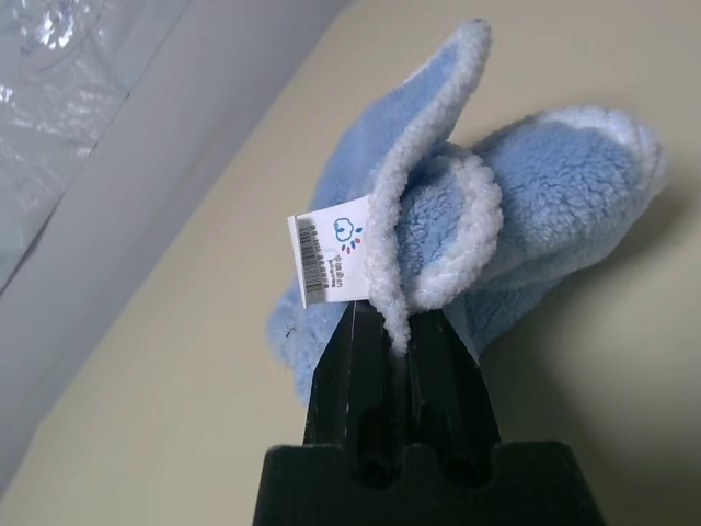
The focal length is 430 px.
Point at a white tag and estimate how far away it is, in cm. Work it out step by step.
Location: (332, 253)
Endpoints: (328, 208), (340, 302)
Span in pixels = √((340 - 328)² + (302 - 208)²) = 95 px
Physical span ≈ 2.7 cm
Depth = focal length × physical span / span in pixels = 430 × 2.7 / 95 = 12.2 cm
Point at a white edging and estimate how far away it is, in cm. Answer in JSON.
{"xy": [397, 287], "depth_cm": 9.8}
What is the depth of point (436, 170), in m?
0.109
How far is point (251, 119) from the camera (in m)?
0.815
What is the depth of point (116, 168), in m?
0.768
